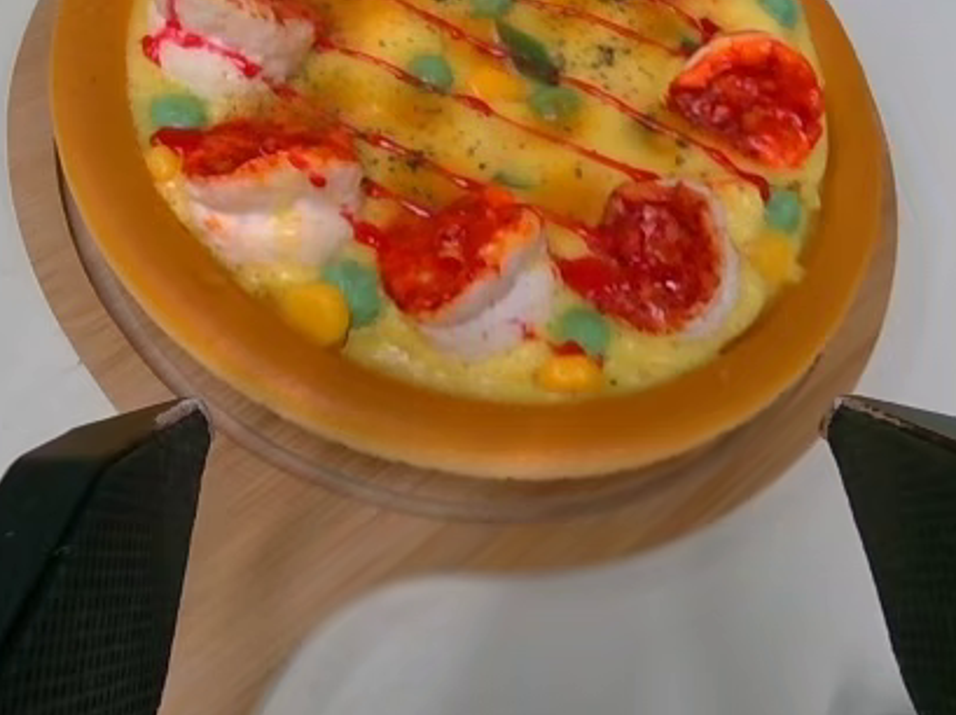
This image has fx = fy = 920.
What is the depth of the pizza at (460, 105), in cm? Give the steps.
True size ≈ 13.1 cm
Endpoints: (145, 148), (815, 58)
Apparent size = sqrt((815 - 145)^2 + (148 - 58)^2) = 676 px
Distance = focal length * true size / apparent size = 920 * 13.1 / 676 = 17.8 cm
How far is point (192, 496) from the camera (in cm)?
9.8
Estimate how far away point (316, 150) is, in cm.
14.4
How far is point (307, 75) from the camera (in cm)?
16.8
